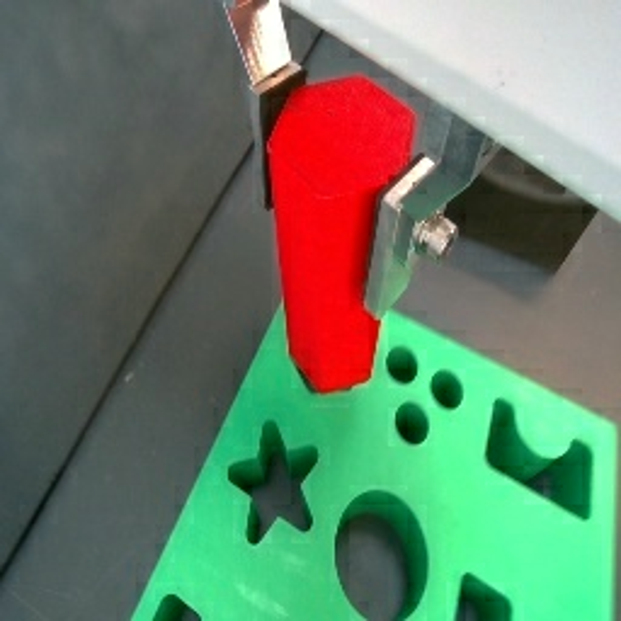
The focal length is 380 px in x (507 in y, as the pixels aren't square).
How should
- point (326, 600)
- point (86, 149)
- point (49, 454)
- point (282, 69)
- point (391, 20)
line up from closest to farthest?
point (391, 20)
point (282, 69)
point (326, 600)
point (49, 454)
point (86, 149)

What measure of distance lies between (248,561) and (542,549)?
0.17 m

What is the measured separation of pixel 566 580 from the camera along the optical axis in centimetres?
20.7

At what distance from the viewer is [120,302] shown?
1.041 feet

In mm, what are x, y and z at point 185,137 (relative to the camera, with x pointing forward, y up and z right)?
(369, 129, -115)

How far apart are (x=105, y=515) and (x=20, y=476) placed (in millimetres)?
60

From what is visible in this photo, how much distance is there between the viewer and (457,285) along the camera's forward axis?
1.150 feet

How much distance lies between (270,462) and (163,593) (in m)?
0.10

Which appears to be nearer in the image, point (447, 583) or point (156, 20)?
point (447, 583)

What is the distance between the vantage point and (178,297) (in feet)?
1.14

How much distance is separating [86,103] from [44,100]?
2.9 centimetres

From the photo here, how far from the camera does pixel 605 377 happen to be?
0.31 m

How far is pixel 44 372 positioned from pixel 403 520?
0.26 m

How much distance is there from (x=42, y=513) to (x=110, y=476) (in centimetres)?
4.8

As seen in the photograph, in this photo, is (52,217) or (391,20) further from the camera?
(52,217)

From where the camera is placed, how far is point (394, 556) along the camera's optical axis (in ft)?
0.82

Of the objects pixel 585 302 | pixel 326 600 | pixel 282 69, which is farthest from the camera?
pixel 585 302

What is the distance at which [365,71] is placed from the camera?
0.49 m

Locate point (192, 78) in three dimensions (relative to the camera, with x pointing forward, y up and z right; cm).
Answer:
(37.8, 17.6, -11.0)

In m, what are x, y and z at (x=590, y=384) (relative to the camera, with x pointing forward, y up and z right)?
(0.308, -0.044, 0.235)

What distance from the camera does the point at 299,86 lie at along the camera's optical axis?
0.440 ft

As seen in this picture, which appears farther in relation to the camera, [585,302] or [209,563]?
[585,302]

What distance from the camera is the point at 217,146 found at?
0.39m
